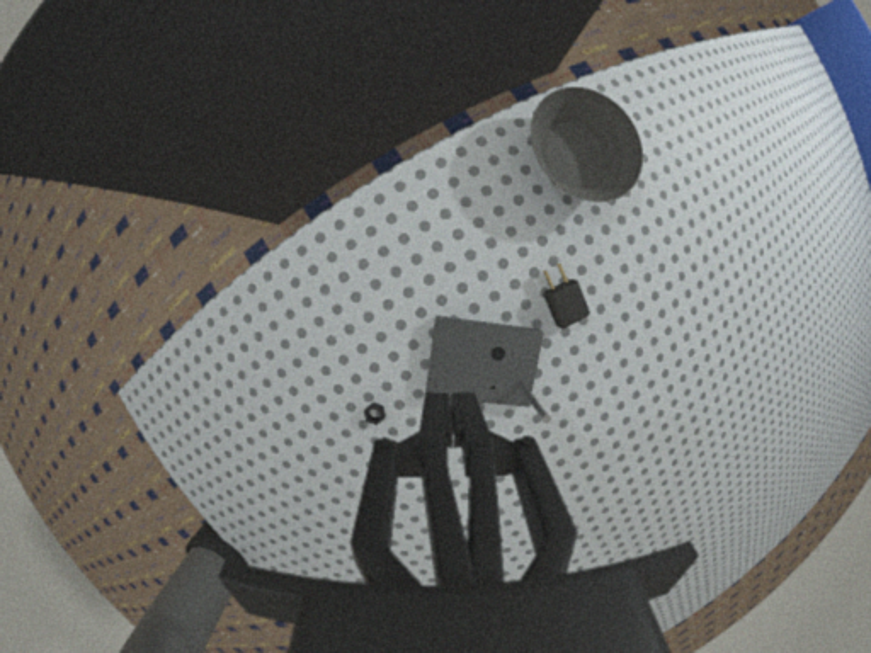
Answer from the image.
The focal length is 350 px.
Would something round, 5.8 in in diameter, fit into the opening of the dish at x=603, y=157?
no

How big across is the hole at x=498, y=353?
0.5 in

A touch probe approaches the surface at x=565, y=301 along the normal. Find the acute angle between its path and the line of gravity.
1°

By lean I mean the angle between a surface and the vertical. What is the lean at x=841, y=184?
90°

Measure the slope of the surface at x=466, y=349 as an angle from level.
0°

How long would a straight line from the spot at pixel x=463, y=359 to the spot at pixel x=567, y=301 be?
3.6 in

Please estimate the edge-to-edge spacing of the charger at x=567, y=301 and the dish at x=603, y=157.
2.1 in

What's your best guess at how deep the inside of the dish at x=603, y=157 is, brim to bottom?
1.3 in

